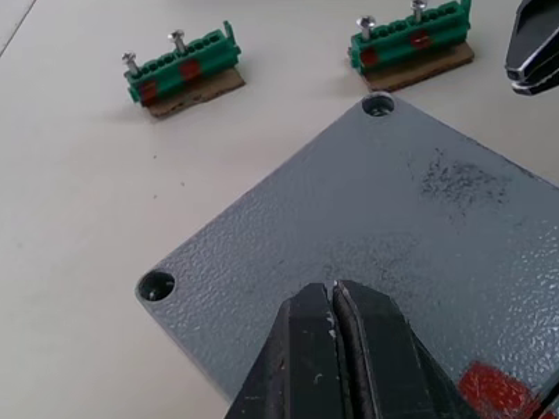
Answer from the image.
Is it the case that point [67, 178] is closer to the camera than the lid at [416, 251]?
nope
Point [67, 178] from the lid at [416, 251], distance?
15.3 cm
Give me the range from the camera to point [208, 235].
12.5 cm
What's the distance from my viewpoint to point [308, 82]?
23.1 cm
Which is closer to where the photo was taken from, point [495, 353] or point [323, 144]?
point [495, 353]
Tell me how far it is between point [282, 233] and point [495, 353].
5.1 cm
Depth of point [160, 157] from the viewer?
21.5 cm
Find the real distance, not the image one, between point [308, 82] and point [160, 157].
6.9 cm
